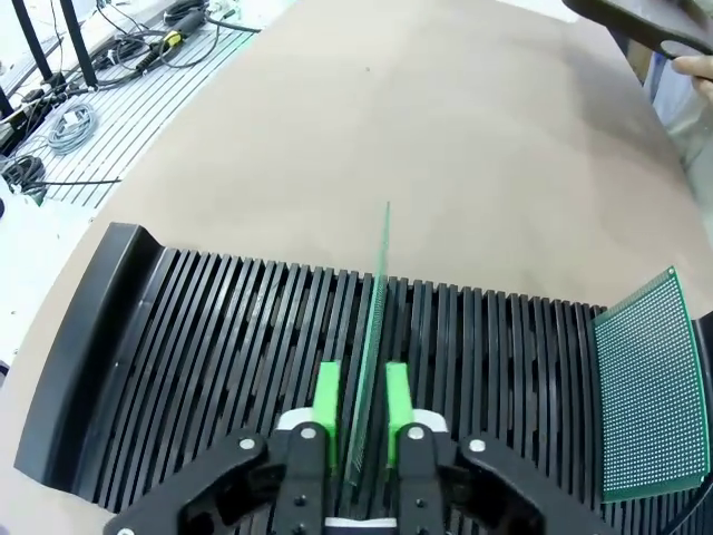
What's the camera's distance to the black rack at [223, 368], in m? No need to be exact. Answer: roughly 0.22 metres
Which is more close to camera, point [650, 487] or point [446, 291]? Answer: point [650, 487]
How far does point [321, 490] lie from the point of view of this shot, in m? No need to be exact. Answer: roughly 0.08 metres
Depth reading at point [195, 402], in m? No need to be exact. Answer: roughly 0.21 metres
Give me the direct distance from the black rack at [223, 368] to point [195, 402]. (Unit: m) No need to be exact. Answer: roughly 0.03 metres
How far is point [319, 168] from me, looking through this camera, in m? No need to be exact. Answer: roughly 0.34 metres
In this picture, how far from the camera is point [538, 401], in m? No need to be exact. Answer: roughly 0.21 metres
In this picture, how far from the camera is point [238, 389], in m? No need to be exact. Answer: roughly 0.22 metres
